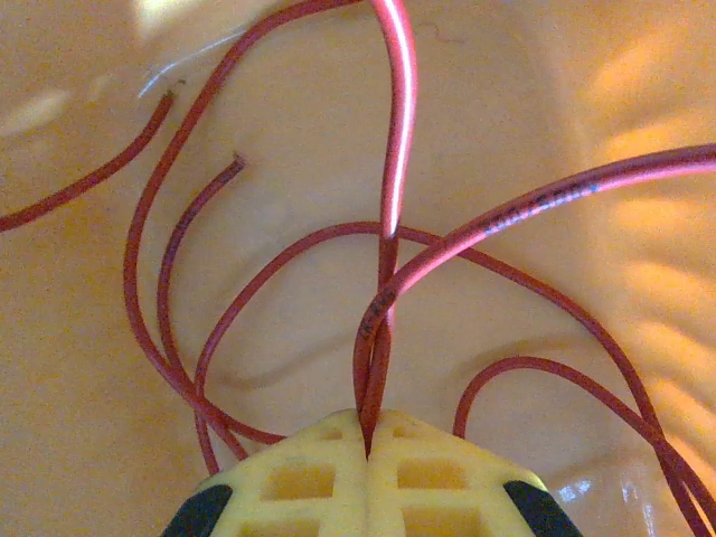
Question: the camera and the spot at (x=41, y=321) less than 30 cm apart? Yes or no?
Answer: yes

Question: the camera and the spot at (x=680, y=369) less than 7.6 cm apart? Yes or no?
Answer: no

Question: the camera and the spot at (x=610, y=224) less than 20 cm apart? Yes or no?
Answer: yes

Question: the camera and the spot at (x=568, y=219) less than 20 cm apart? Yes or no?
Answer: yes

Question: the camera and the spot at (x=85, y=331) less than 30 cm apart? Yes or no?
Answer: yes

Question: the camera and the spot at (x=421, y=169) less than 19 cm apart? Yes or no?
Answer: yes

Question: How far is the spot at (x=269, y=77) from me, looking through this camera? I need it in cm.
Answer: ~12 cm

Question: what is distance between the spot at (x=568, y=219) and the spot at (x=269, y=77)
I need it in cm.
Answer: ~9 cm

